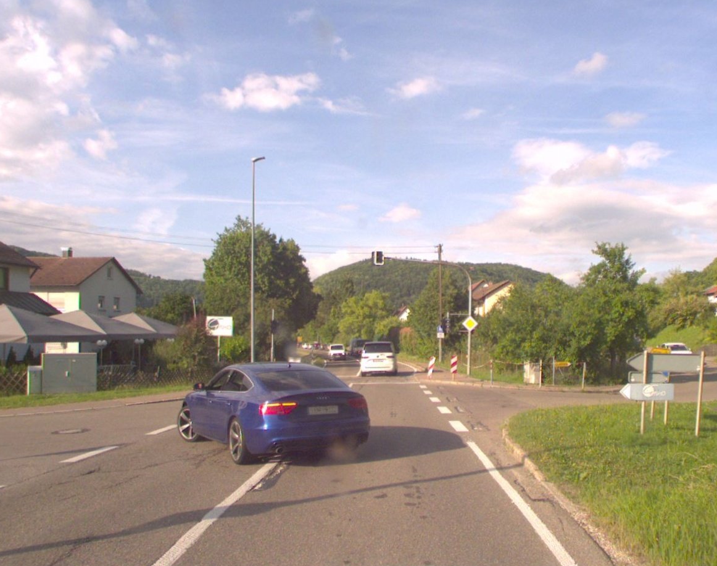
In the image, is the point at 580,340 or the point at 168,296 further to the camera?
the point at 168,296

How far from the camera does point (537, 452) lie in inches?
304

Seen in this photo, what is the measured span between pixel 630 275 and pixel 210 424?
23675mm

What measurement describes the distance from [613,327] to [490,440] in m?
18.2

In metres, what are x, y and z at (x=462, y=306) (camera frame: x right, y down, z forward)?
(9.59, 2.18, 53.57)

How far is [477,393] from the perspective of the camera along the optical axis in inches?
805

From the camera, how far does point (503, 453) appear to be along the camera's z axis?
8420 mm

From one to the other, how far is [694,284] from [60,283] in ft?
239

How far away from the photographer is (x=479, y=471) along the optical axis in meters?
7.11

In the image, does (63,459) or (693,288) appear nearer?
(63,459)

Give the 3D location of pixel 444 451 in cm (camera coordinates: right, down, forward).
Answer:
(133, 251, 877)

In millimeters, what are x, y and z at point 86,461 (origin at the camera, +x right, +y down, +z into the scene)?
(-4028, 2653, 8969)

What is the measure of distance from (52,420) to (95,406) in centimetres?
345

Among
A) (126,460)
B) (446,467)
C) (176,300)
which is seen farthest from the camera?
(176,300)

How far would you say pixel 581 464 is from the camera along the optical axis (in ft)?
23.5

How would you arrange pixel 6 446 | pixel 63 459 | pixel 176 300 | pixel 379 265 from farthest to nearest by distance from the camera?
pixel 176 300, pixel 379 265, pixel 6 446, pixel 63 459

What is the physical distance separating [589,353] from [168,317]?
112 ft

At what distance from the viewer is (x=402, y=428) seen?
1136 centimetres

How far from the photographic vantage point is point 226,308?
55449 millimetres

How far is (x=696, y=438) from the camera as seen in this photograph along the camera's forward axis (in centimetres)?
1009

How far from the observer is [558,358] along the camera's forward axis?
85.0 ft

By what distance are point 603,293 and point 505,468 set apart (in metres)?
23.1

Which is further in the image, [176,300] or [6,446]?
[176,300]
